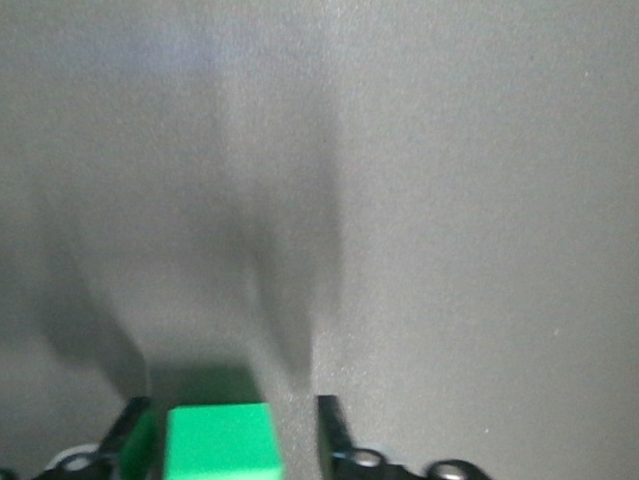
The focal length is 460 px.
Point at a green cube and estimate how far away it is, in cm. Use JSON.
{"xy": [220, 463], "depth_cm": 13.2}
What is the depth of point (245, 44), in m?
0.140
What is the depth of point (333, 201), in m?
0.156
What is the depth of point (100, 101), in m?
0.140
